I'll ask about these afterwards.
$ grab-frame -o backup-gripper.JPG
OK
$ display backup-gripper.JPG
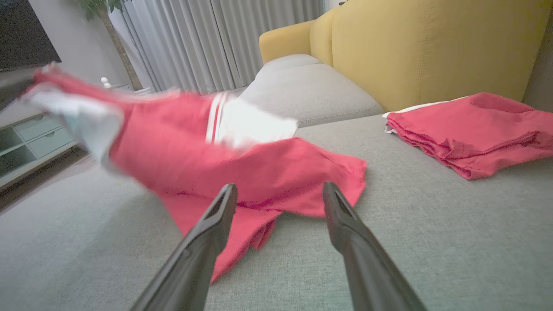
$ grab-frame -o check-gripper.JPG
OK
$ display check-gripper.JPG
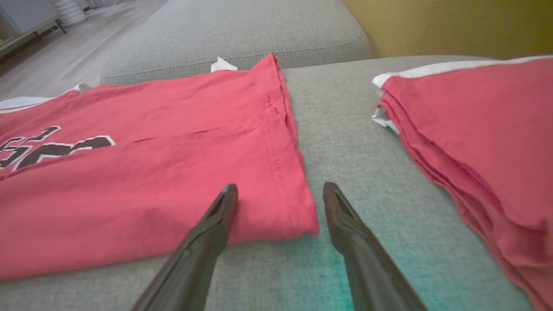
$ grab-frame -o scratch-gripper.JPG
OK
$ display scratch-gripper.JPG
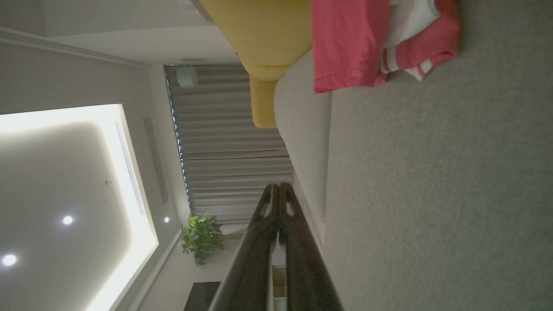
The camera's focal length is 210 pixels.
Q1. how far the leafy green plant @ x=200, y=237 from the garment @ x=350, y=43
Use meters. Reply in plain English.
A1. The Euclidean distance from the leafy green plant @ x=200, y=237 to the garment @ x=350, y=43 measures 3.616 m.

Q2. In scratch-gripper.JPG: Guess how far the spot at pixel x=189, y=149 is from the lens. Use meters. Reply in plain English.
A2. Relative to the camera, the spot at pixel x=189, y=149 sits at a depth of 3.781 m.

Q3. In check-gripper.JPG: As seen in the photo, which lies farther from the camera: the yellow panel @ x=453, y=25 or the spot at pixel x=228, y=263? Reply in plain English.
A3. Of the yellow panel @ x=453, y=25 and the spot at pixel x=228, y=263, the more distant from the viewpoint is the yellow panel @ x=453, y=25.

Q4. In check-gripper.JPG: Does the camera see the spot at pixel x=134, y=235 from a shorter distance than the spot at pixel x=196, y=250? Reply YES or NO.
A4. NO

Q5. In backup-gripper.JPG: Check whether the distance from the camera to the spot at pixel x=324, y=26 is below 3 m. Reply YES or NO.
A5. YES

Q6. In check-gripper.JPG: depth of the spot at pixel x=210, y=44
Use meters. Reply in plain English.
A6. Along the camera's viewing axis, the spot at pixel x=210, y=44 is 0.376 m out.

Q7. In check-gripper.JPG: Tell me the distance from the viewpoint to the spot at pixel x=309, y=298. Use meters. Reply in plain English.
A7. The spot at pixel x=309, y=298 has a depth from the camera of 0.090 m.

